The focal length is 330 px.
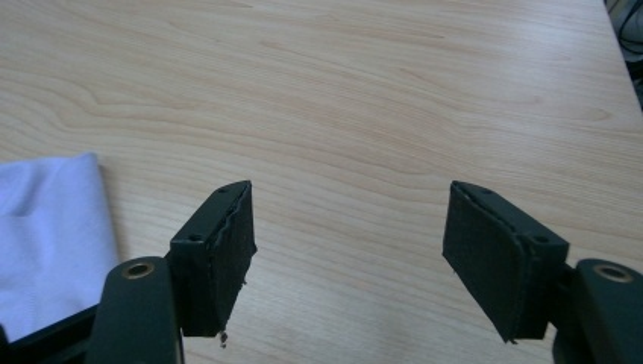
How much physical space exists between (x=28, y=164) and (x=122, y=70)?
10.1 cm

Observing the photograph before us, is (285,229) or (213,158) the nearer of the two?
(285,229)

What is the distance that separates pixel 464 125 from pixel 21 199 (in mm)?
253

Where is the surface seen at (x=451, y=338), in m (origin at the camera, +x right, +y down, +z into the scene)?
(0.052, 0.063, 0.132)

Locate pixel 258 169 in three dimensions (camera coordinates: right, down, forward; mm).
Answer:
(-35, -7, 187)

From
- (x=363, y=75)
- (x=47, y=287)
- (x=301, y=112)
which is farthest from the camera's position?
(x=363, y=75)

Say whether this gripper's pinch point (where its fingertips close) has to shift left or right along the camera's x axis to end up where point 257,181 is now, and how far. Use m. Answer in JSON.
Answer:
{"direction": "left", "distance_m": 0.044}

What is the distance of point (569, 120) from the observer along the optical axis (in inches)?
8.29

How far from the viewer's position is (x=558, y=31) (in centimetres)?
27.9

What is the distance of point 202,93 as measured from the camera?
9.01 inches

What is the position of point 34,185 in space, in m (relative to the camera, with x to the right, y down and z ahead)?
(-0.152, 0.002, 0.174)

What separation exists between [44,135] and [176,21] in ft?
0.489

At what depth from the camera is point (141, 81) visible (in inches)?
9.38

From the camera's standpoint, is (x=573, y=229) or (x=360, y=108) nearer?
(x=573, y=229)

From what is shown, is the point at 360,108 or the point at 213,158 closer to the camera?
the point at 213,158

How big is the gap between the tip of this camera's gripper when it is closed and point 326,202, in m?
0.061

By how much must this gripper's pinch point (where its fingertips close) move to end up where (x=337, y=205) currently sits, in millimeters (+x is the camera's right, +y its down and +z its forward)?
(0, 6, 59)

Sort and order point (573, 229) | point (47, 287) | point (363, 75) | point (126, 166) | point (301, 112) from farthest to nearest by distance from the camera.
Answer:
1. point (363, 75)
2. point (301, 112)
3. point (126, 166)
4. point (573, 229)
5. point (47, 287)

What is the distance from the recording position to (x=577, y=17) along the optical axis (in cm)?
29.4

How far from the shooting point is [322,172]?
0.186 meters

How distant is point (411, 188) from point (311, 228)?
0.192 feet

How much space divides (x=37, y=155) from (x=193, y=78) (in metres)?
0.107

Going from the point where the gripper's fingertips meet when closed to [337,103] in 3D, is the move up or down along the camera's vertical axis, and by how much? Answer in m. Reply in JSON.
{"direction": "up", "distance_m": 0.059}

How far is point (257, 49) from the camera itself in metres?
0.263

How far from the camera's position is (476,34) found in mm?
276

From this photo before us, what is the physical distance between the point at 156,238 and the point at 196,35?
192mm

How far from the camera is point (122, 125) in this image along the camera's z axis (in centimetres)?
21.0
